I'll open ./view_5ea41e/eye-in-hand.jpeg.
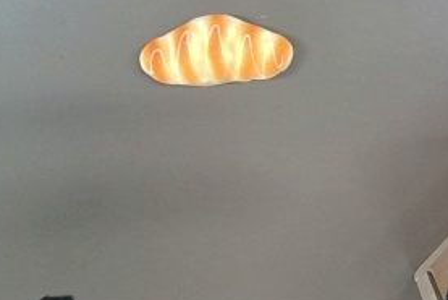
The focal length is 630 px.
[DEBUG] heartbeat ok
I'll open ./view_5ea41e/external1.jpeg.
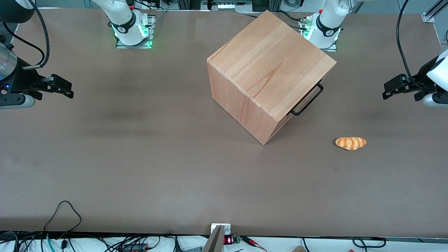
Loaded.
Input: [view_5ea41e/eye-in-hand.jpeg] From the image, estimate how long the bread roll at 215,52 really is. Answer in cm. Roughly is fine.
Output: 13
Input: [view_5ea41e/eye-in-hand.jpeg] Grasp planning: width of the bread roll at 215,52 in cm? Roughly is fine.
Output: 6
